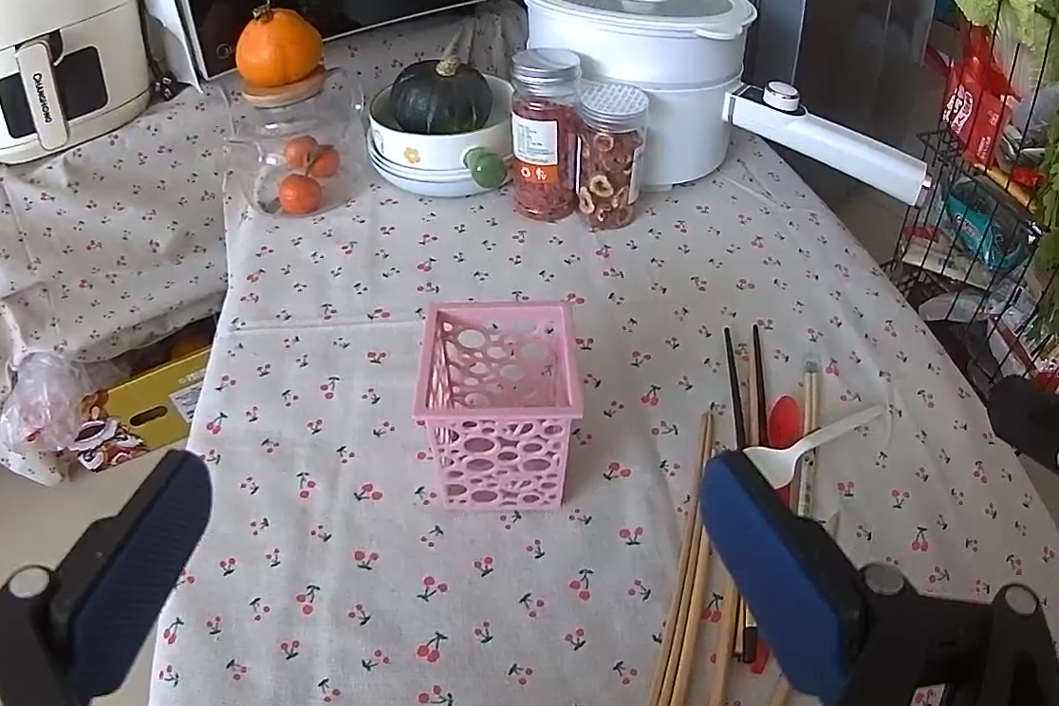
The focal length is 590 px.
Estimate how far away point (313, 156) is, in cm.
59.0
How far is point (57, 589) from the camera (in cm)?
6.1
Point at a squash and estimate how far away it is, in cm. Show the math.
Position in the image: (439, 95)
Endpoints: (389, 95), (492, 95)
Size in the image = 492 − 389 = 103 px
Actual size ≈ 9.9 cm
Distance = focal length × actual size ÷ size in the image = 590 × 9.9 ÷ 103 = 56.7 cm
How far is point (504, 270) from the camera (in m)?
0.483
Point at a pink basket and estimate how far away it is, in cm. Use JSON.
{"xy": [481, 437], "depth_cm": 28.1}
